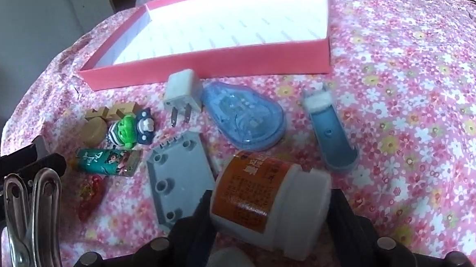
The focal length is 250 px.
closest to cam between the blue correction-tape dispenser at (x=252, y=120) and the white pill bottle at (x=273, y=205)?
That's the white pill bottle.

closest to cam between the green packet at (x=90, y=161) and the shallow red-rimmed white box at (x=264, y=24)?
That's the green packet.

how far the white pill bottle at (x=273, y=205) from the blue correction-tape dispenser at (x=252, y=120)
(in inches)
About 3.3 in.

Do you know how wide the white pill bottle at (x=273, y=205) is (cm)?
About 4.6 cm.

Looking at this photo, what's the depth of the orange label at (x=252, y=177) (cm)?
The camera is 10.0 cm from the orange label at (x=252, y=177).

